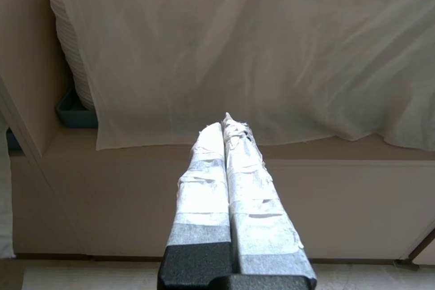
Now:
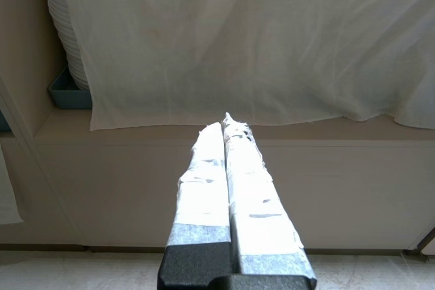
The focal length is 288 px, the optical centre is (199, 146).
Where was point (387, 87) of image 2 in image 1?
[377, 109]
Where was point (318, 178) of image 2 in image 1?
[312, 193]
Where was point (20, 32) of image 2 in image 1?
[31, 59]
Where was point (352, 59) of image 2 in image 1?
[344, 83]
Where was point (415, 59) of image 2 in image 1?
[402, 83]
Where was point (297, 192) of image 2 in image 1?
[292, 206]
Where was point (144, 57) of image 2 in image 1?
[147, 81]
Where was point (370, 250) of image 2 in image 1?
[363, 259]
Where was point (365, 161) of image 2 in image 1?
[357, 179]
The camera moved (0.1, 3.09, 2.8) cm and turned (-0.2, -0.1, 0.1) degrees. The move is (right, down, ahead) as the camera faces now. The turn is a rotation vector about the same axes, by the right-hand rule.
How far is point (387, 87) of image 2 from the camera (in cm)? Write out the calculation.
Same point in image 1: (377, 109)
Lens distortion: small
Without the rotation = (377, 109) rotated by (0.2, 0.1, -0.1) degrees = (378, 108)
Disparity in y = 108 - 87 = 21 px
Pixels from centre = 108 - 146 = -38 px
Depth = (focal length * move down - pixels from centre * move ahead) / disparity = (288 * 3.09 - (-38) * 2.8) / 21 = (889.92 - (-106.4)) / 21 = 996.32 / 21 = 47.4 cm
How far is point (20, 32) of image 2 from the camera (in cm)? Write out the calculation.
Same point in image 1: (31, 59)
Lens distortion: small
Without the rotation = (31, 59) rotated by (0.2, 0.1, -0.1) degrees = (31, 58)
Disparity in y = 58 - 32 = 26 px
Pixels from centre = 58 - 146 = -88 px
Depth = (focal length * move down - pixels from centre * move ahead) / disparity = (288 * 3.09 - (-88) * 2.8) / 26 = (889.92 - (-246.4)) / 26 = 1136.32 / 26 = 43.7 cm
